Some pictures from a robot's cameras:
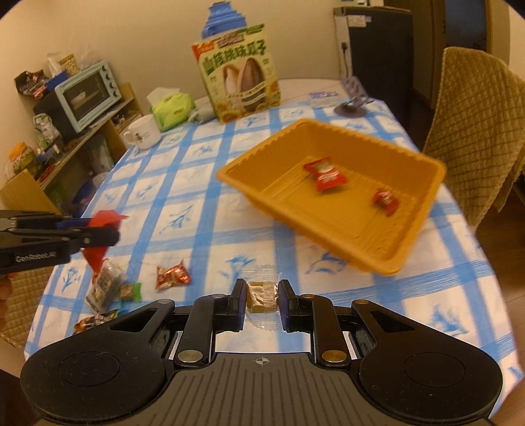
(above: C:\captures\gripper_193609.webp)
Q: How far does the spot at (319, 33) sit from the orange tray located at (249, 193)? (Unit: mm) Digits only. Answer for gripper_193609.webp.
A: 1160
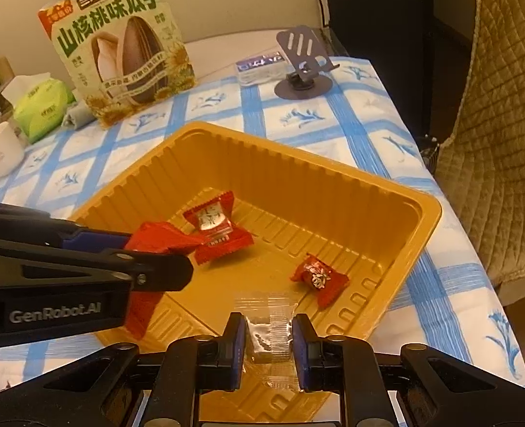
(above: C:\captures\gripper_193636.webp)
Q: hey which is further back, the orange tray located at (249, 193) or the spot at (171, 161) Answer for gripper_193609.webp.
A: spot at (171, 161)
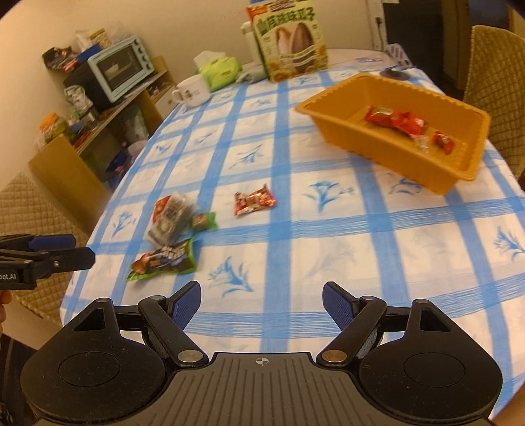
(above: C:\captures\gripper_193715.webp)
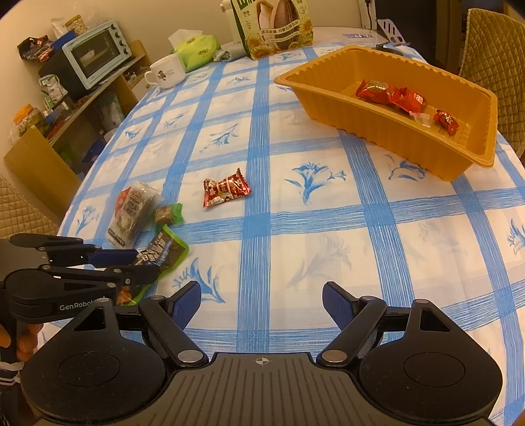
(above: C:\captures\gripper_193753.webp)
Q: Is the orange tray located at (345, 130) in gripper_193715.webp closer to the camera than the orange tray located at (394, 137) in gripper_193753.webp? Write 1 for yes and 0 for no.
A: 0
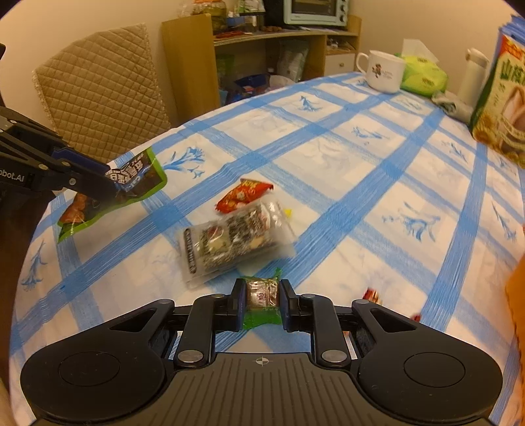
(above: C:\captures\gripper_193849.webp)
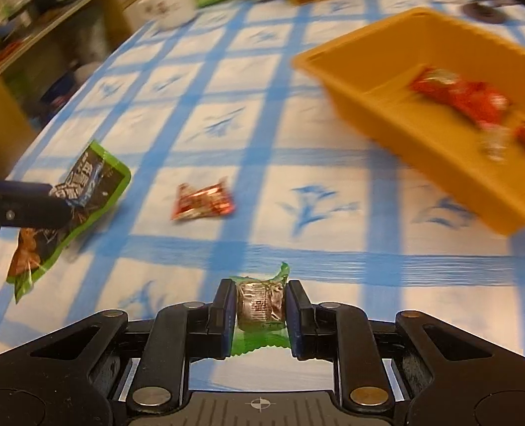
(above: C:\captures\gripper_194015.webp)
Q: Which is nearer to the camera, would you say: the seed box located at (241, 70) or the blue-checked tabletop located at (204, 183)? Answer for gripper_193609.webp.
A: blue-checked tabletop
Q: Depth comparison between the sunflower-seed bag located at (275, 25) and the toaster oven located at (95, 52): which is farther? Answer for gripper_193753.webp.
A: toaster oven
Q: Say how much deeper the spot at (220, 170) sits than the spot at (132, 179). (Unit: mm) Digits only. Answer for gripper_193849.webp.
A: 84
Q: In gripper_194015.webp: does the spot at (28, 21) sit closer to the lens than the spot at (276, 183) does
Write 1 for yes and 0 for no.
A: 0
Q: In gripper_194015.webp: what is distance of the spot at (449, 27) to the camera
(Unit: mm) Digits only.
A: 351
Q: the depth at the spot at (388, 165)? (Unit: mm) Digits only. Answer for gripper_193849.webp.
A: 260
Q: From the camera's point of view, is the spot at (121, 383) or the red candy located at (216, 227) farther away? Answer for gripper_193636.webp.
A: red candy located at (216, 227)
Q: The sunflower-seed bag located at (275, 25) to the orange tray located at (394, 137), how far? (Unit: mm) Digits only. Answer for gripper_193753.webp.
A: 477
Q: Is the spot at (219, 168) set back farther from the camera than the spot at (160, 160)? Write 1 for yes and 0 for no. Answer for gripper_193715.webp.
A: 0
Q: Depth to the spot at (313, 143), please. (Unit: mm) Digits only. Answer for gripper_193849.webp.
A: 285
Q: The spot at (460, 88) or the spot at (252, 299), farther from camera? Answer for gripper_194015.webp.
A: spot at (460, 88)
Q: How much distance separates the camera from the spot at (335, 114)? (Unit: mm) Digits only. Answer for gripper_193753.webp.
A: 268
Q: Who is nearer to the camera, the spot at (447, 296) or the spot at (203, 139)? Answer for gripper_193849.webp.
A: spot at (447, 296)
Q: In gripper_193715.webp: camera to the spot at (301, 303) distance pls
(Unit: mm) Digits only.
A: 232
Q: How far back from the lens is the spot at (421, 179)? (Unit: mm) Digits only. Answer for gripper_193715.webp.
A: 263
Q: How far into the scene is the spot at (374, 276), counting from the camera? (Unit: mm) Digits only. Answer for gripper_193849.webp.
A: 174
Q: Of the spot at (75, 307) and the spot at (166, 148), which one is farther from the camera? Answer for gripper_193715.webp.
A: spot at (166, 148)
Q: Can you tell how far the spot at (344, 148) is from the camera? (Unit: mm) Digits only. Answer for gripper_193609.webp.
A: 383
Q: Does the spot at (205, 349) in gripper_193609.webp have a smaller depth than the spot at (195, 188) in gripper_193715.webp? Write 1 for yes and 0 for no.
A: 1
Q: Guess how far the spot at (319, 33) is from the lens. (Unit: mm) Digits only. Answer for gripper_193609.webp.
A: 927
